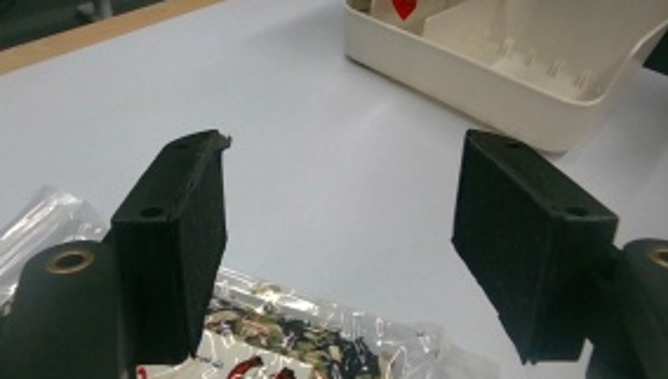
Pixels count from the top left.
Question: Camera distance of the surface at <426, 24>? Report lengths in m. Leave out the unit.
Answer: 0.425

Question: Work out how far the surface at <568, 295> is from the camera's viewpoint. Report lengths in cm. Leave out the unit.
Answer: 8.3

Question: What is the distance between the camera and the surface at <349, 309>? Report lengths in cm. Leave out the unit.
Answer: 25.8

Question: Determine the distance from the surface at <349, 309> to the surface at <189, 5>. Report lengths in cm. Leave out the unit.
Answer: 40.7

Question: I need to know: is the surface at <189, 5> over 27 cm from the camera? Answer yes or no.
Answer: Yes

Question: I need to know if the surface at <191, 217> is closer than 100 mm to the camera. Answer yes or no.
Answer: Yes

